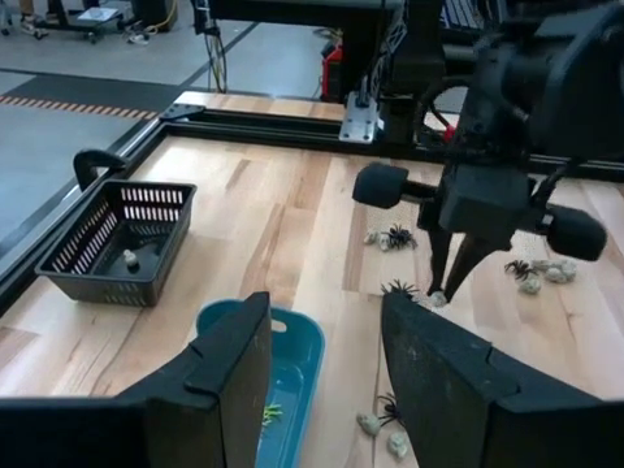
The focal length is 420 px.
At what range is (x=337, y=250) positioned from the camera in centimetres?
47.7

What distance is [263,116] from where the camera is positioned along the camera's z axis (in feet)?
2.28

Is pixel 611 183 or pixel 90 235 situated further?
pixel 611 183

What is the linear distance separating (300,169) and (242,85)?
8.488ft

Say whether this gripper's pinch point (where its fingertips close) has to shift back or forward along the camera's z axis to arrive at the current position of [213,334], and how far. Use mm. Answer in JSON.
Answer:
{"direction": "back", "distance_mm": 32}

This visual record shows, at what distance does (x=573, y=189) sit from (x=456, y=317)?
31.8 cm

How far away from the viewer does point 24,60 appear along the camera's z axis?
3335 mm

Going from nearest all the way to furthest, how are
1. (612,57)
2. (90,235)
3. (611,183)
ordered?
(612,57), (90,235), (611,183)

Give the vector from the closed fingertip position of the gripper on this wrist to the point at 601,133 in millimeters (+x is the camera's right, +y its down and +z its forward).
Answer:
(151, -74, 124)

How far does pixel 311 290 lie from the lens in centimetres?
43.0

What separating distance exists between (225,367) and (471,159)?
27.7 cm

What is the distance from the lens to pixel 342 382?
1.155ft

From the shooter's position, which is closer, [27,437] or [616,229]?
[27,437]

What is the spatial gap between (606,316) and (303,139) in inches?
17.22

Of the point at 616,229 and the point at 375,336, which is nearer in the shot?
the point at 375,336

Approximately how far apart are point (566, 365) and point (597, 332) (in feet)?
0.20

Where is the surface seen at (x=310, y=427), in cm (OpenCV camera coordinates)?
(-0.2, 14.8, 32.1)

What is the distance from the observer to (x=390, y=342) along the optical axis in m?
0.10

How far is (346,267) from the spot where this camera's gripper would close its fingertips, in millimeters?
350

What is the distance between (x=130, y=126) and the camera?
2.53 meters

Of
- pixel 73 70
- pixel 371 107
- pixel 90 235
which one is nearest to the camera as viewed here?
pixel 90 235

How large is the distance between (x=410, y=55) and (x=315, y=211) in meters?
0.23

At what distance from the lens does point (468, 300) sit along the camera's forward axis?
0.43m

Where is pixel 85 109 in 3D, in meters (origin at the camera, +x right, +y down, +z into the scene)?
(-1.498, -0.820, 2.693)

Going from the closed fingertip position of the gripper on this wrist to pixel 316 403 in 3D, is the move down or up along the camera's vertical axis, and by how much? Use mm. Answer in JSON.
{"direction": "down", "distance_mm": 116}

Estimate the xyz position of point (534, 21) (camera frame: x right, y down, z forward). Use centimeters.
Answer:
(13.6, -13.0, 26.3)

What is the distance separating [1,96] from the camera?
9.219ft
